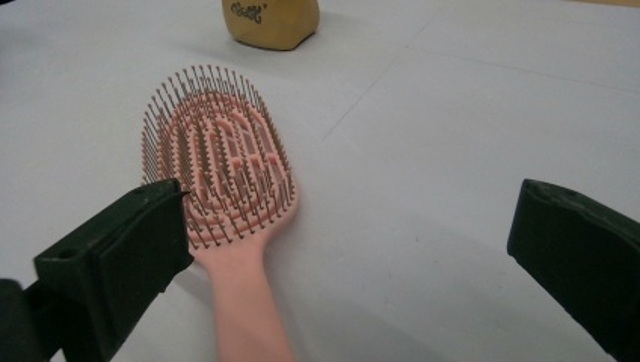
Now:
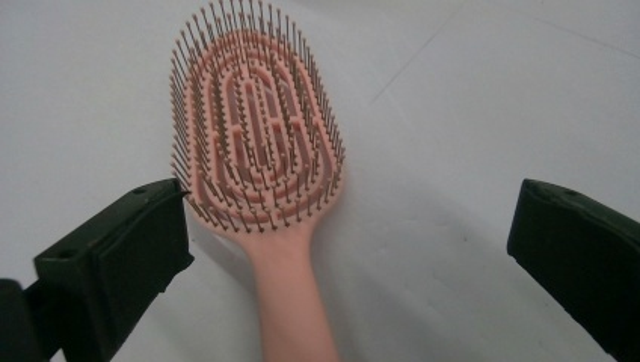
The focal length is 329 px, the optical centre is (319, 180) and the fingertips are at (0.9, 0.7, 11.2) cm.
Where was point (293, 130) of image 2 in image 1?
[251, 165]
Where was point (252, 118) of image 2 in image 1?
[215, 159]
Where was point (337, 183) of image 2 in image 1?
[290, 201]
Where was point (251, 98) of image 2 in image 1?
[214, 145]
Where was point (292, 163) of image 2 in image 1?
[247, 191]
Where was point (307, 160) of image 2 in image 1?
[262, 187]
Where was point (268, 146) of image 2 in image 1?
[227, 180]
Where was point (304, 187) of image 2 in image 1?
[258, 208]
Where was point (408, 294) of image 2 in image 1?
[365, 295]
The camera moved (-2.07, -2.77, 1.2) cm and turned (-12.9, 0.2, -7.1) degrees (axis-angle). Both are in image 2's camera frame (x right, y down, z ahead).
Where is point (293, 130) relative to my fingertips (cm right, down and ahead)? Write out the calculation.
Same point in image 1: (251, 165)
Lens distortion: small
With the camera's turn undone = (251, 165) rotated by (12.9, -0.2, 7.1) degrees = (254, 80)
Shift in y = 80 - 130 = -50 px
Pixels from centre = 80 - 180 = -100 px
Depth = (focal length · move down - pixels from centre · move ahead) / shift = (329 · (-2.77) - (-100) · 1.2) / (-50) = (-911.33 - (-120)) / (-50) = -791.33 / (-50) = 15.8 cm
Right of the camera = (x - centre x) · depth / focal length = (293 - 319) · 15.8 / 329 = -1.2 cm
Down from the camera = (y - centre y) · depth / focal length = (130 - 180) · 15.8 / 329 = -2.4 cm
Offset = (right, down, depth) - fingertips = (-1.2, -2.4, 15.8) - (0.9, 0.7, 11.2) = (-2.1, -3.1, 4.6) cm
Between the fingers? no
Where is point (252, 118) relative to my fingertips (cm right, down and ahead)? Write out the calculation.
Same point in image 1: (215, 159)
Lens distortion: small
With the camera's turn undone = (215, 159) rotated by (12.9, -0.2, 7.1) degrees = (217, 69)
Shift in y = 69 - 118 = -49 px
Pixels from centre = 69 - 180 = -111 px
Depth = (focal length · move down - pixels from centre · move ahead) / shift = (329 · (-2.77) - (-111) · 1.2) / (-49) = (-911.33 - (-133.2)) / (-49) = -778.13 / (-49) = 15.9 cm
Right of the camera = (x - centre x) · depth / focal length = (252 - 319) · 15.9 / 329 = -3.2 cm
Down from the camera = (y - centre y) · depth / focal length = (118 - 180) · 15.9 / 329 = -3.0 cm
Offset = (right, down, depth) - fingertips = (-3.2, -3.0, 15.9) - (0.9, 0.7, 11.2) = (-4.1, -3.7, 4.7) cm
Between the fingers? no
